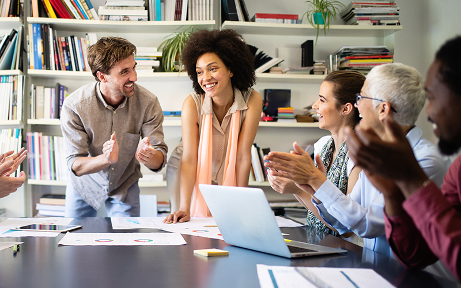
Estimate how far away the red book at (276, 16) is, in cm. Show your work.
Edges: (254, 15), (298, 17)
Physical span ≈ 36.8 cm
Span in the image = sqrt((298 - 254)^2 + (17 - 15)^2) = 44 px
Focal length ≈ 350 px
Depth = focal length * physical span / span in the image = 350 * 36.8 / 44 = 292.7 cm
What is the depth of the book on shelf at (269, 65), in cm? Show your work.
Edges: (255, 72), (280, 58)
Physical span ≈ 24.8 cm
Span in the image = sqrt((280 - 255)^2 + (72 - 58)^2) = 29 px
Depth = focal length * physical span / span in the image = 350 * 24.8 / 29 = 299.3 cm
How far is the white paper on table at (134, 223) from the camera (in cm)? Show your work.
Edges: (111, 223), (155, 223)
Physical span ≈ 18.6 cm
Span in the image = 155 - 111 = 44 px
Depth = focal length * physical span / span in the image = 350 * 18.6 / 44 = 148.0 cm
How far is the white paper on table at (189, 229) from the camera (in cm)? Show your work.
Edges: (157, 221), (219, 229)
Physical span ≈ 25.1 cm
Span in the image = sqrt((219 - 157)^2 + (229 - 221)^2) = 63 px
Depth = focal length * physical span / span in the image = 350 * 25.1 / 63 = 139.4 cm
